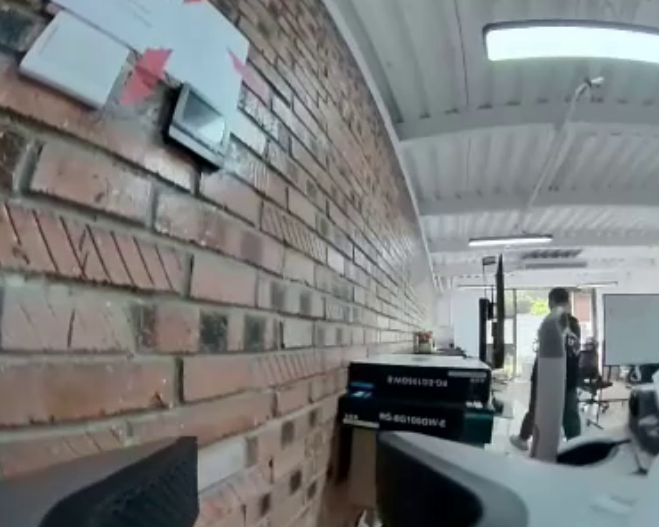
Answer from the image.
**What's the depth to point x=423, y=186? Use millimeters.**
around 3058 millimeters

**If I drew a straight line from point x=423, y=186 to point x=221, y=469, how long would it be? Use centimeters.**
around 325.0 centimeters

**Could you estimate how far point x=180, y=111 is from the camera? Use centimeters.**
around 26.0 centimeters

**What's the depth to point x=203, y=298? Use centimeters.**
around 28.4 centimeters

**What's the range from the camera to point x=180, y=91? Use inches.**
around 10.3 inches

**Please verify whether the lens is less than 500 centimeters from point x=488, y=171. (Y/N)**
Y

